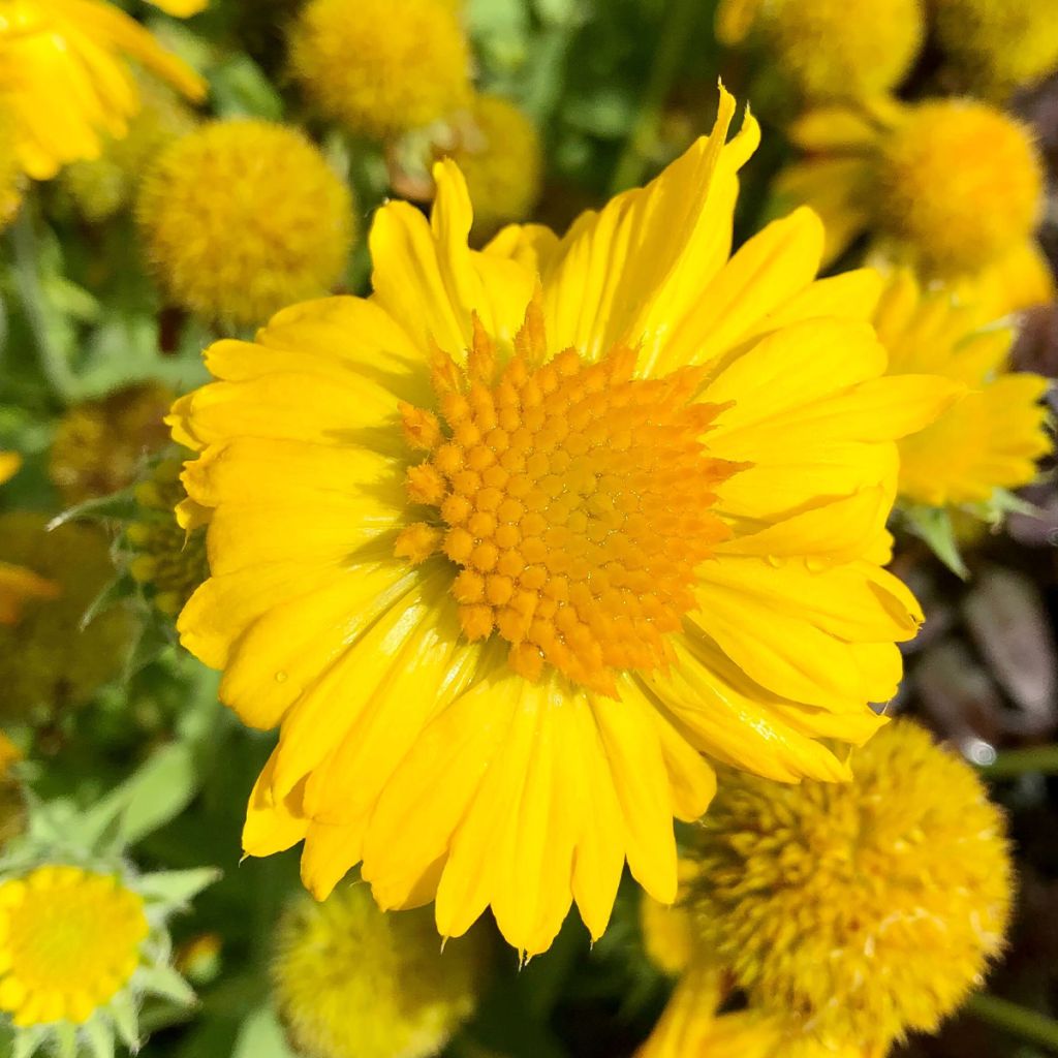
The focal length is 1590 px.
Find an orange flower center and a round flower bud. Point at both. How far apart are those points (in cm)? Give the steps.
Orange flower center: pixel (564, 501), depth: about 15.3 cm
Round flower bud: pixel (245, 220), depth: about 17.6 cm
Offset across the image: about 4.7 cm
Depth offset = 17.6 - 15.3 = 2.3 cm
Straight-line distance = sqrt(offset across the image^2 + depth offset^2) = sqrt(4.7^2 + 2.3^2) = 5.2 cm
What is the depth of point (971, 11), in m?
0.23
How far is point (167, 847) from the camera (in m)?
0.21
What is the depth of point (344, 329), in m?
0.15
